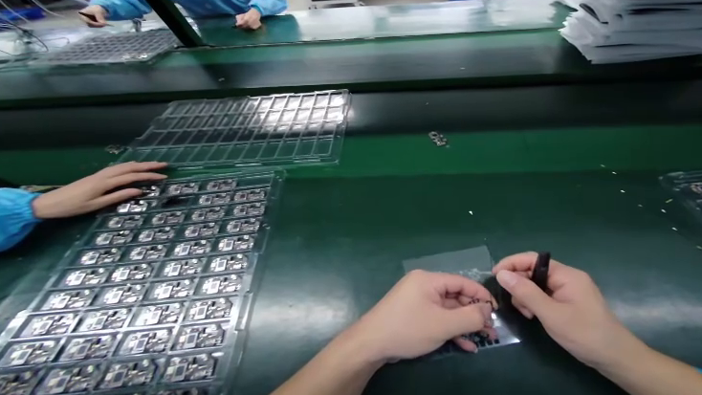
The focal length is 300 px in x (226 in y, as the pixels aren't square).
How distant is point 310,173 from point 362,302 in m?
0.25

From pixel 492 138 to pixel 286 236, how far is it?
387mm

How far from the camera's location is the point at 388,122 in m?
0.58

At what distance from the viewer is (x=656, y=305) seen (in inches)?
12.20

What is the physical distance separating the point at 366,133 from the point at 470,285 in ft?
1.26

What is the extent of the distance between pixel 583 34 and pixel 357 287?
826 mm

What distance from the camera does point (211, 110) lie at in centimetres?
69.2

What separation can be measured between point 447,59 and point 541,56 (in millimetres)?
266

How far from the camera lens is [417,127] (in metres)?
0.55

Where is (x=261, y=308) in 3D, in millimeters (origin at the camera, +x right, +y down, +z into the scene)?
(-95, 157, 411)

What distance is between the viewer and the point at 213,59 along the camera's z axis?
949 mm

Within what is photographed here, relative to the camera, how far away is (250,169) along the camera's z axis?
54.9cm

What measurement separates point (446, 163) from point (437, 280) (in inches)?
9.72

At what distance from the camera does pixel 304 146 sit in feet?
1.84

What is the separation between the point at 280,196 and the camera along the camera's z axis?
49.4cm

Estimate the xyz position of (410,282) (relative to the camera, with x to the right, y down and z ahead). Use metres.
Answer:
(0.056, 0.099, 0.301)

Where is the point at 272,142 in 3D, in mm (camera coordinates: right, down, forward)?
(-143, -135, 583)

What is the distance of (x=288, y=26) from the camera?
1144mm
